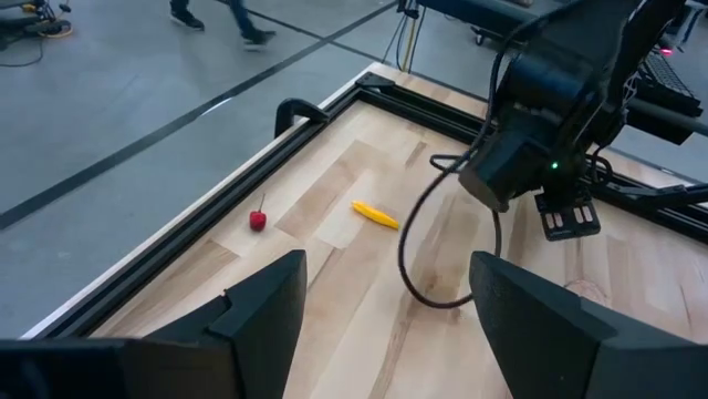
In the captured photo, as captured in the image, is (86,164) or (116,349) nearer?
(116,349)

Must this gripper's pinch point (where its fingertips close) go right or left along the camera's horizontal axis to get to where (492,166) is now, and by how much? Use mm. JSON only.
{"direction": "right", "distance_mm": 120}

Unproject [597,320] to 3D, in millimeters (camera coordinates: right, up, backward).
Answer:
(44, -21, -64)

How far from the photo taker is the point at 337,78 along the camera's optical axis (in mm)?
2520

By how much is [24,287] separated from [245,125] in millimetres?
1156

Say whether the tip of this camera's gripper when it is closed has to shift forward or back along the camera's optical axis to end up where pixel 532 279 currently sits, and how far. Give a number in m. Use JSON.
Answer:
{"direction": "back", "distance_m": 0.026}

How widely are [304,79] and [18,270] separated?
1.81 meters

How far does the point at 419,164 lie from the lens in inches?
21.81

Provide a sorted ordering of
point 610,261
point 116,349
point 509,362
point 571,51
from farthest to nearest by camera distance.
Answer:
point 610,261 → point 571,51 → point 509,362 → point 116,349

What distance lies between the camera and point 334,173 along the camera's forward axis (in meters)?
0.50

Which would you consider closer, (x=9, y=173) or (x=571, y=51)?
(x=571, y=51)

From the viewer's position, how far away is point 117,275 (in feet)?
1.06

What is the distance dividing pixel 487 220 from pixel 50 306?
1.32 meters

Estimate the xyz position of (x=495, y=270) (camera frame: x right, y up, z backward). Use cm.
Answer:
(3.5, -1.7, -9.0)

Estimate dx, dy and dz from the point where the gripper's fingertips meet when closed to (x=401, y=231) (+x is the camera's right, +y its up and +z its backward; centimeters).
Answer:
(4.5, -1.6, -33.9)

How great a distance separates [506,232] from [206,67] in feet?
7.77

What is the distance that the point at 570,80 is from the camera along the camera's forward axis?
29.0 cm

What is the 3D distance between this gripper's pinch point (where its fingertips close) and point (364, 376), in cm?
24.5

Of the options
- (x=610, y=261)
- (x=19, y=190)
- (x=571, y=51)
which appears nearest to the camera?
(x=571, y=51)

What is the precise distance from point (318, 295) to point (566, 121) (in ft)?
0.93

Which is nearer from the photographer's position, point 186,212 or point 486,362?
point 486,362

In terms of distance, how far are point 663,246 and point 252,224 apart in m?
0.58

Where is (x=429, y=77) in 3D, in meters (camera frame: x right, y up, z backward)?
(0.559, 0.969, -2.753)

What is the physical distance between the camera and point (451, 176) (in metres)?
0.55

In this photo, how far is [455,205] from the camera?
0.50 m

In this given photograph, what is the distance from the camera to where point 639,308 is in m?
0.43

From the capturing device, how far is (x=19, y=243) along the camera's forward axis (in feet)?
4.08
